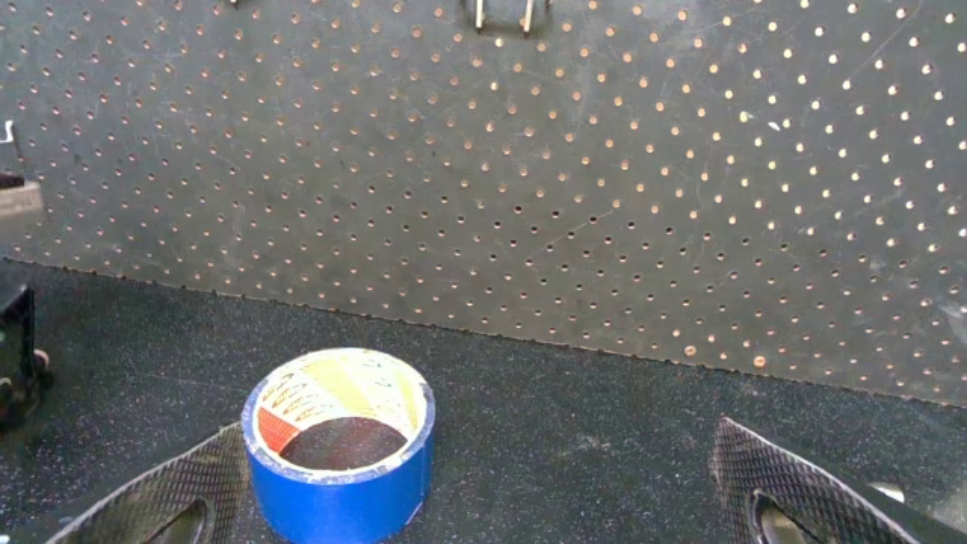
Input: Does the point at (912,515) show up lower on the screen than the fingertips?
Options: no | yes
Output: yes
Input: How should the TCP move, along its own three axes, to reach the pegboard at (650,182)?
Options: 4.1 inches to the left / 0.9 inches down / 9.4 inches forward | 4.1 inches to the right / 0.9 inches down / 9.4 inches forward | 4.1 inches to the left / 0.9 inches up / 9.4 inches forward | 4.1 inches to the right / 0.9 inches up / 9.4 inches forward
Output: 4.1 inches to the right / 0.9 inches down / 9.4 inches forward
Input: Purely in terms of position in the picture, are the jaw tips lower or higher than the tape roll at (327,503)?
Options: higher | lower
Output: higher
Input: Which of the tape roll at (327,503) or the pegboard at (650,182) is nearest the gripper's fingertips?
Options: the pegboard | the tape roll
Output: the tape roll
